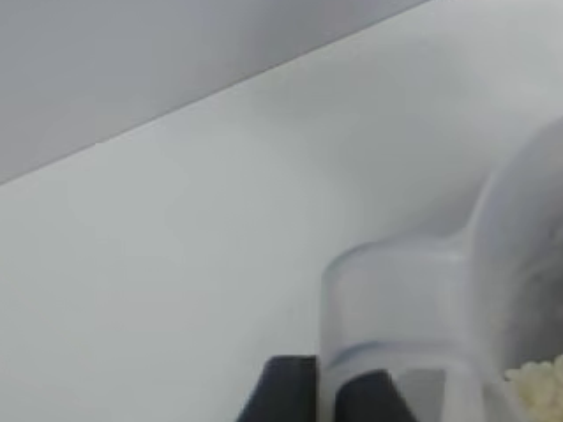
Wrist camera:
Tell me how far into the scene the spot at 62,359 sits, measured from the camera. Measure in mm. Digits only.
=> 367
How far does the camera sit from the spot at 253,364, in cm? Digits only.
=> 35.5
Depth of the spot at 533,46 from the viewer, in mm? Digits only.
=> 475
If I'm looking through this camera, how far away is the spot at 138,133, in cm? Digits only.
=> 45.7
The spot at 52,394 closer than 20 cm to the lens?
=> no
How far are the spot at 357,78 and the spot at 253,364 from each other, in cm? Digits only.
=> 18.0
